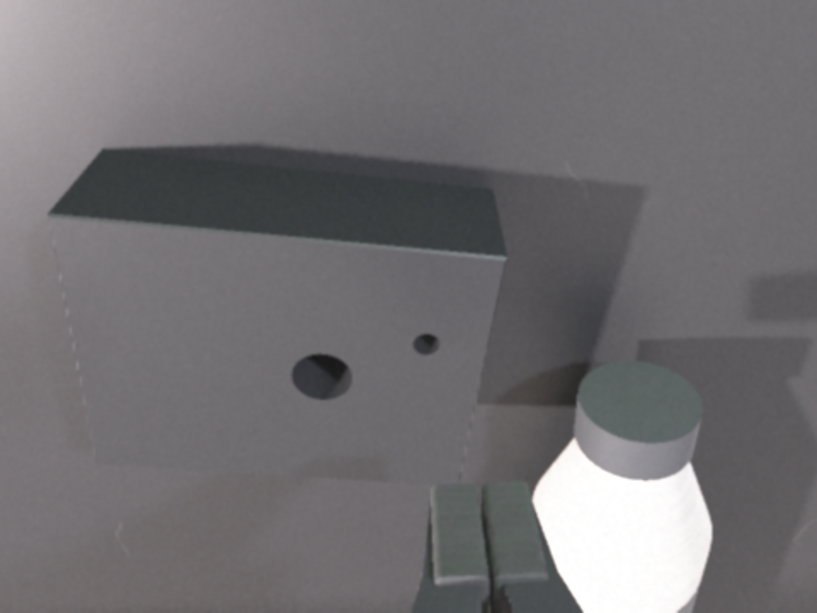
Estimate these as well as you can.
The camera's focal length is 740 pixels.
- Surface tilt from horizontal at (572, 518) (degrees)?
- 60°
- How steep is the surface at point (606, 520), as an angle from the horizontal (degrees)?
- 37°
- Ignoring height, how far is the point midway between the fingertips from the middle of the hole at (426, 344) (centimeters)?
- 1.3 cm
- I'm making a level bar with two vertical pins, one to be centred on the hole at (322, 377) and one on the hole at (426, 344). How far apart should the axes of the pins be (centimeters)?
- 2.5 cm
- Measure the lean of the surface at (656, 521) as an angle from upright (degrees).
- 66°
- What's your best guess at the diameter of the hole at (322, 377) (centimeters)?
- 1.4 cm
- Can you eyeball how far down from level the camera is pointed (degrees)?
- 55°
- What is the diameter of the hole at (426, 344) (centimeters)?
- 0.6 cm
